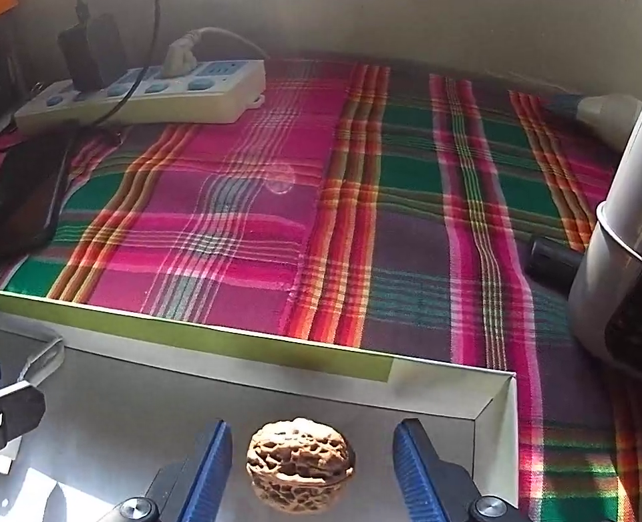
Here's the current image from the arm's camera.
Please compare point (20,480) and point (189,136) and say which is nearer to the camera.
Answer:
point (20,480)
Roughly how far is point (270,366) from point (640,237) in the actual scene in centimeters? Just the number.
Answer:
13.2
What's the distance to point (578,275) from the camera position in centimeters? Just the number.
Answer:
14.7
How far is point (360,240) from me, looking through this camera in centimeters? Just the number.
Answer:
19.9
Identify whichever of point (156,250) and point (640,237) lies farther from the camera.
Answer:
point (156,250)
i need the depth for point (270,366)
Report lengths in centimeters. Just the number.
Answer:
12.9
